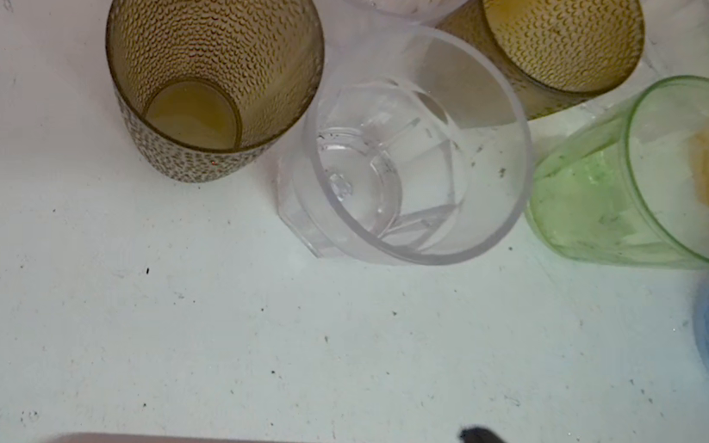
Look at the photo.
| sensor-to-spot at column 244, row 418 distance | 269 mm. |
| camera-to-spot at column 531, row 67 distance | 258 mm. |
| the spot at column 696, row 387 camera range | 354 mm. |
